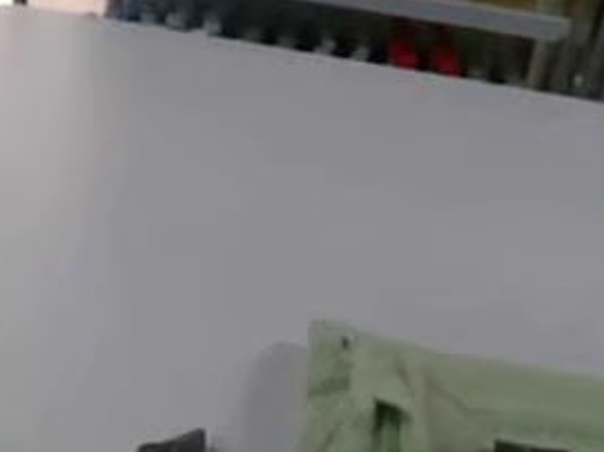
- more distant: the surface at (43, 56) or the surface at (587, 221): The surface at (43, 56)
- measured depth of the surface at (16, 130): 424 mm
- real distance the surface at (139, 308) to the surface at (16, 130): 184 mm
- the surface at (139, 308) z-depth: 295 mm
- farther from camera (the surface at (473, 301) vs the surface at (458, 177)): The surface at (458, 177)
- sensor-to-surface at (591, 379) distance: 267 mm
